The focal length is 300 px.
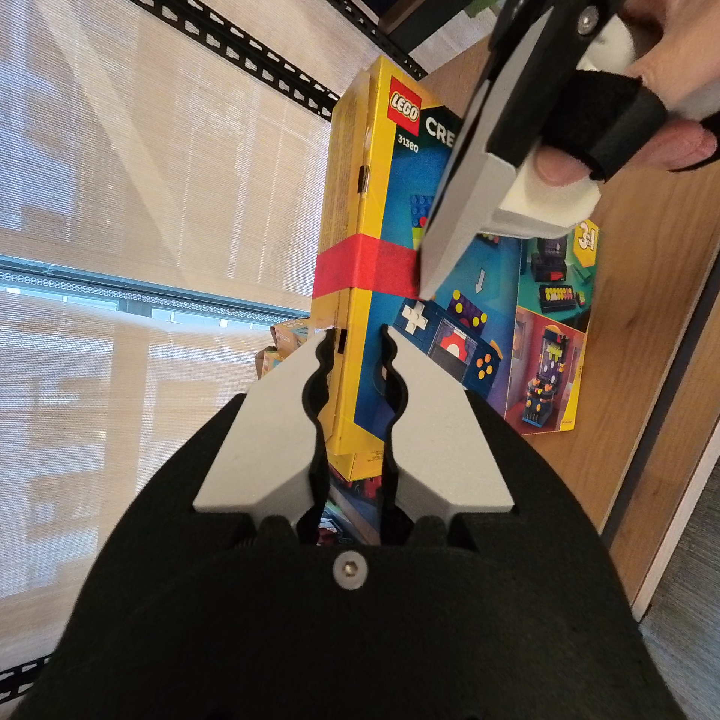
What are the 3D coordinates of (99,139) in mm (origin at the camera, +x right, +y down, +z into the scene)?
(-392, -331, 454)

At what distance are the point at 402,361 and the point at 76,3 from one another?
0.694m

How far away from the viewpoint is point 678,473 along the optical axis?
587 mm

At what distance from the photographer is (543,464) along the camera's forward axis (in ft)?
0.237

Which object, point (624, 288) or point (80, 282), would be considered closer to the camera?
point (624, 288)

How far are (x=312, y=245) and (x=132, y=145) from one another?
335mm

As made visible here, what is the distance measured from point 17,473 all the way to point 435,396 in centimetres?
73.8

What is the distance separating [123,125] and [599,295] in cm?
68.3

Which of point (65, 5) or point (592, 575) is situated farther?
point (65, 5)

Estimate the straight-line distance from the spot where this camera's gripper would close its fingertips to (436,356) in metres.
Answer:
0.051

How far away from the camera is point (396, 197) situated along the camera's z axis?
149 mm

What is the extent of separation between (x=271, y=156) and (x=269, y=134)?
1.41 inches

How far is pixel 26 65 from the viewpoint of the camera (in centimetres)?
39.9

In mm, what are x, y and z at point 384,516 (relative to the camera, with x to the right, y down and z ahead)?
(32, 204, 395)

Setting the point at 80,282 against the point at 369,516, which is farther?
the point at 80,282

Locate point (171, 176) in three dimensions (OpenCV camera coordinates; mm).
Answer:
(-320, -312, 512)

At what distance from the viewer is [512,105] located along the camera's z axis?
0.099 m

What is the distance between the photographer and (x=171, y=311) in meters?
0.566

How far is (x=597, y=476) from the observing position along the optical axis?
0.270m

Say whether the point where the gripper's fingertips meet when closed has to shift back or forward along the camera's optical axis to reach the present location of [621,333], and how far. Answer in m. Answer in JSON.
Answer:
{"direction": "forward", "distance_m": 0.113}

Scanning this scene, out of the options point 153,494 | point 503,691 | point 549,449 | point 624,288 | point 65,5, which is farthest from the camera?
point 65,5

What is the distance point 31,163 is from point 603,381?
2.485 ft

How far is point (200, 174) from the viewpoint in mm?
533

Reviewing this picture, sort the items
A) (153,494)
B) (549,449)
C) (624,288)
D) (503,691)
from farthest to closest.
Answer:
(549,449), (624,288), (153,494), (503,691)

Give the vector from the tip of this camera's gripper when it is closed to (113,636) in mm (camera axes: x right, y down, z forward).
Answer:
(-35, 54, -109)

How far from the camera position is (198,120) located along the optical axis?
20.17 inches

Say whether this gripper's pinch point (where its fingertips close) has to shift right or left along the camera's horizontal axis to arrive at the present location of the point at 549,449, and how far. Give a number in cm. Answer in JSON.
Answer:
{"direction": "right", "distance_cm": 19.2}
